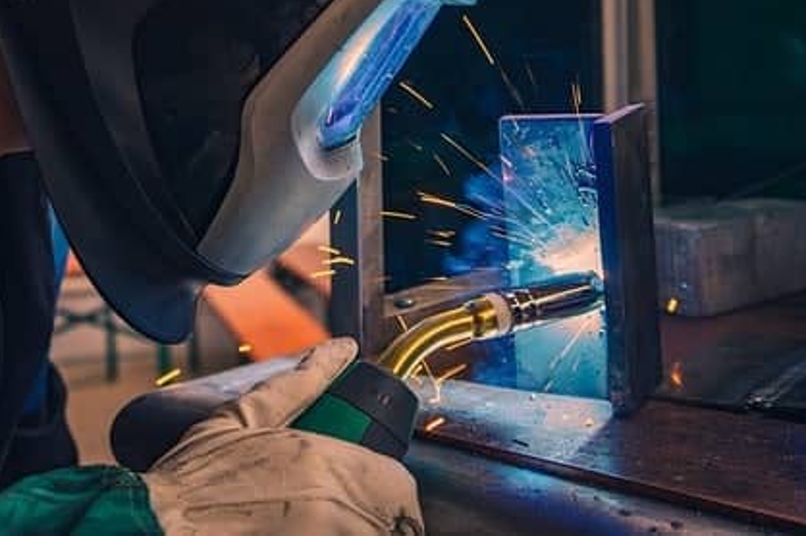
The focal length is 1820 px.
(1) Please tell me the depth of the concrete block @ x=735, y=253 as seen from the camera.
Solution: About 1.220 m.
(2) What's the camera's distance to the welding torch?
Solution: Roughly 0.953 m from the viewpoint.
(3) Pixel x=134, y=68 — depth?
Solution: Roughly 0.885 m from the viewpoint.
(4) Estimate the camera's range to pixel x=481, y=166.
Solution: The camera is 1.124 m from pixel x=481, y=166.
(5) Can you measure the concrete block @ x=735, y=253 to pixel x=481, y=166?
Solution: approx 0.215 m
